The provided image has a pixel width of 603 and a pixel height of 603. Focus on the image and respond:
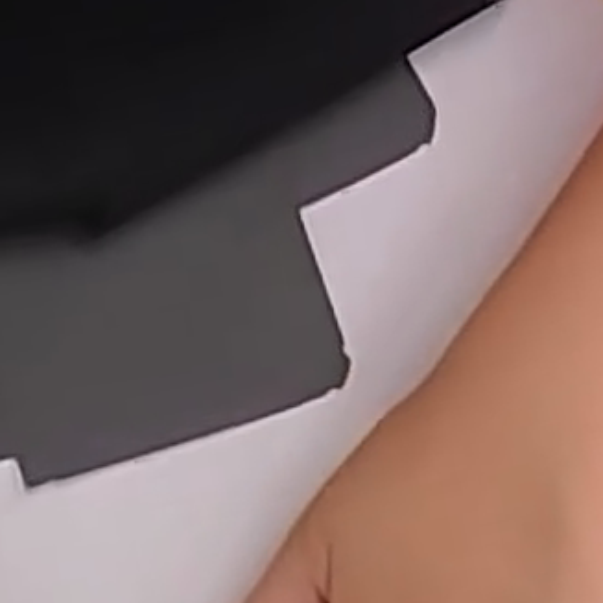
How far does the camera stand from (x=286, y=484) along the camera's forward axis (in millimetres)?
322

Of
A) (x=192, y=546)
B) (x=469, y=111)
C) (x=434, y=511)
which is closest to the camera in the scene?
(x=434, y=511)

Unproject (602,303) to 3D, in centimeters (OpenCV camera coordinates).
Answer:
(6.1, 0.0, 28.2)

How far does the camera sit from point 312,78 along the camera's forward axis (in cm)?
35.0

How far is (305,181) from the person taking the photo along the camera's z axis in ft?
1.124

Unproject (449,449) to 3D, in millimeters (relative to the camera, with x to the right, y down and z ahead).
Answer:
(30, 31, 286)

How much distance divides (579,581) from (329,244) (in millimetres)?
106

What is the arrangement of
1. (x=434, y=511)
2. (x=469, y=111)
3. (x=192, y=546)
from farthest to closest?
1. (x=469, y=111)
2. (x=192, y=546)
3. (x=434, y=511)

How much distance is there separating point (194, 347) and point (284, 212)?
0.135 ft

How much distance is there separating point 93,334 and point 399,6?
11.5 centimetres

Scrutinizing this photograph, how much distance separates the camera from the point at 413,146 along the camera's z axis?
1.142ft

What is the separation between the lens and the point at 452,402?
290 millimetres

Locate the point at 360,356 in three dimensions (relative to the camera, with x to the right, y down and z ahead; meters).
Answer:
(0.014, 0.013, 0.331)

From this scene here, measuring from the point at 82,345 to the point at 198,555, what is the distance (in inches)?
2.29

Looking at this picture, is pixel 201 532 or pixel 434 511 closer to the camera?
pixel 434 511

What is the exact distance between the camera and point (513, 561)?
274 millimetres

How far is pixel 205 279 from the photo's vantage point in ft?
1.100

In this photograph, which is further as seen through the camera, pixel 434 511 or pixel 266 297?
pixel 266 297

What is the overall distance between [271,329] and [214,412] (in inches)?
0.98

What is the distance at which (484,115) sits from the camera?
0.352 metres

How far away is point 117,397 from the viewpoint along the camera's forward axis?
0.325m

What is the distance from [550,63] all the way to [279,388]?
112mm
